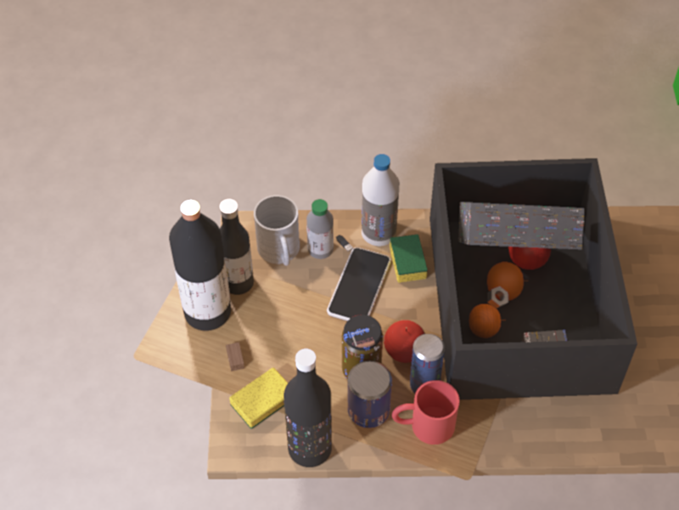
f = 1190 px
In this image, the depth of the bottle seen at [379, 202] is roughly 219 cm.
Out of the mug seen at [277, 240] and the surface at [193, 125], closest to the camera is the mug seen at [277, 240].
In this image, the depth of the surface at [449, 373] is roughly 207 cm.
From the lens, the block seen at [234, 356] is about 213 cm away.
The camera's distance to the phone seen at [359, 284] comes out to 223 cm.
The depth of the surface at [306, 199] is 327 cm.
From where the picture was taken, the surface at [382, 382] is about 199 cm away.
